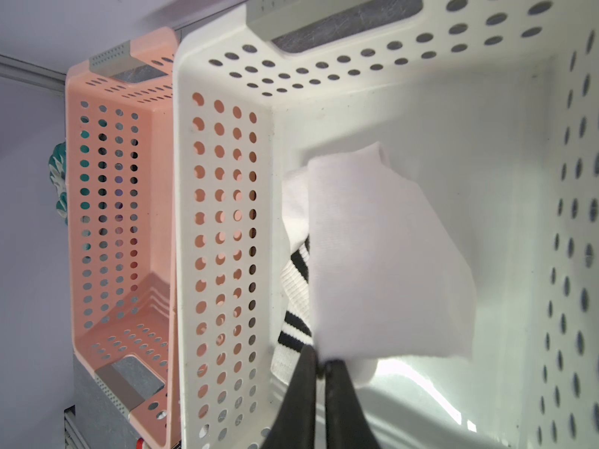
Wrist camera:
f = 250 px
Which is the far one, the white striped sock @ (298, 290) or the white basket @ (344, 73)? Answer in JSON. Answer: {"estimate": "white striped sock"}
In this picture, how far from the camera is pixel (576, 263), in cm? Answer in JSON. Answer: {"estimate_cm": 9.4}
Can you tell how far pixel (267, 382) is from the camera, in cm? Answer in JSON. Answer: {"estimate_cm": 24.2}
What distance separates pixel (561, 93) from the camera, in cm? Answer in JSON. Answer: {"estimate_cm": 10.6}
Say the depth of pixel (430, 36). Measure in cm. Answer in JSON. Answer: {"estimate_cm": 11.1}
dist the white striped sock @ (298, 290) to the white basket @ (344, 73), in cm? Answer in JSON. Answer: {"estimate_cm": 14.3}
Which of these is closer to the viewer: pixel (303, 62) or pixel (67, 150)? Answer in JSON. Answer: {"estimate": "pixel (303, 62)"}
